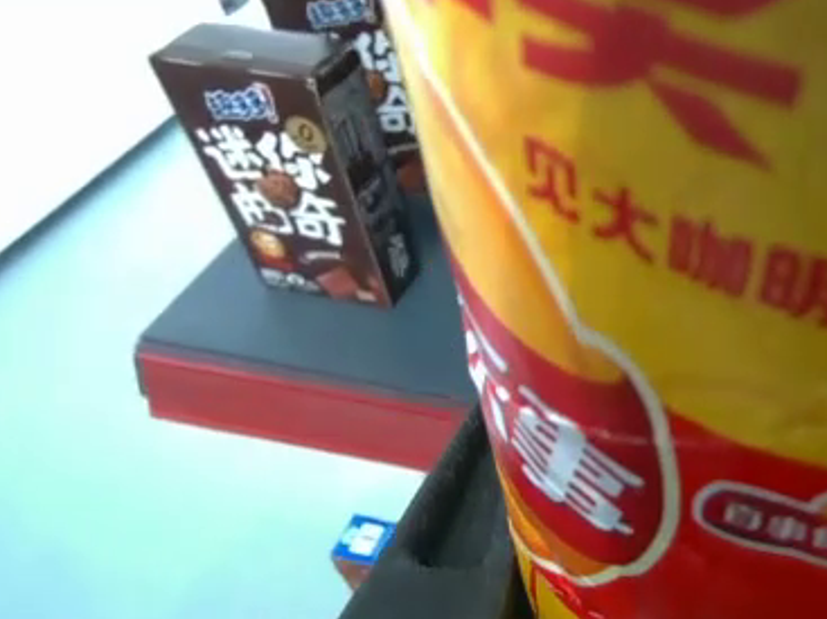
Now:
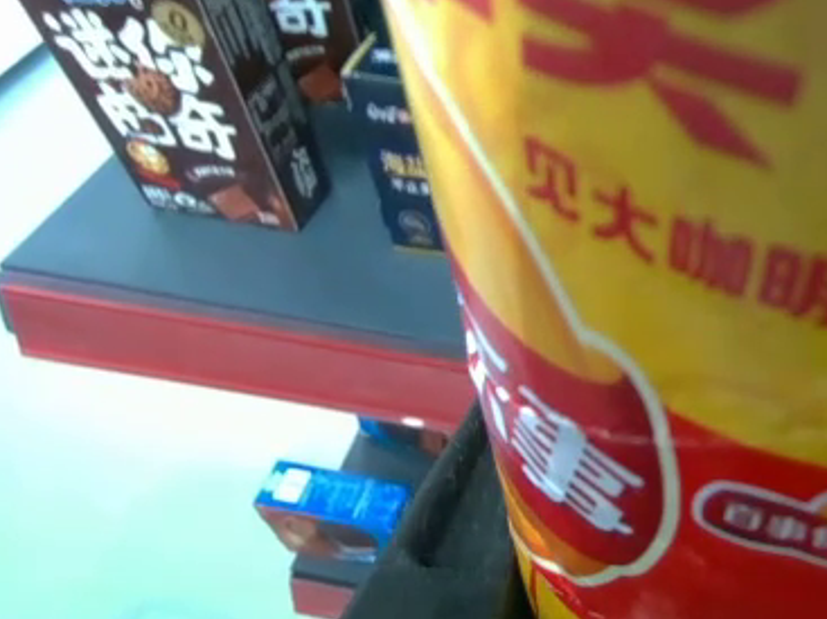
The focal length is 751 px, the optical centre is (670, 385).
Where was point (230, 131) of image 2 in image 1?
[340, 221]
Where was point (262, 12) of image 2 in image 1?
[373, 121]
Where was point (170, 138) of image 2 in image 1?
[288, 228]
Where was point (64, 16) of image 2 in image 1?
[213, 131]
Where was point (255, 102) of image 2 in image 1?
[363, 197]
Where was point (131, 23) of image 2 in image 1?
[267, 135]
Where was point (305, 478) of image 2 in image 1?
[378, 532]
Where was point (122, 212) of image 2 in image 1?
[241, 291]
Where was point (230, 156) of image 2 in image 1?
[338, 242]
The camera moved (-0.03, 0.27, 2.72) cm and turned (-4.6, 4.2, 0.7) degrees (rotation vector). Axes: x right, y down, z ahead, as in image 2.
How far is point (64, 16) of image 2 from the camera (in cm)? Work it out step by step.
Same point in image 1: (213, 131)
Lens distortion: too large to triangulate
Depth by eye ≈ 30.8 cm
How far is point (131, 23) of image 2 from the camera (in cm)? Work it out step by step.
Same point in image 1: (267, 135)
Lens distortion: small
Without the rotation = (267, 135) rotated by (4.6, -4.2, -0.7) degrees = (175, 59)
Parallax in x = 175 - 131 = 44 px
Pixels from centre = 175 - 670 = -495 px
Depth = (focal length * move right - pixels from centre * move ahead) / parallax = (751 * (-0.03) - (-495) * 2.72) / 44 = (-22.53 - (-1346.4)) / 44 = 1323.87 / 44 = 30.1 cm
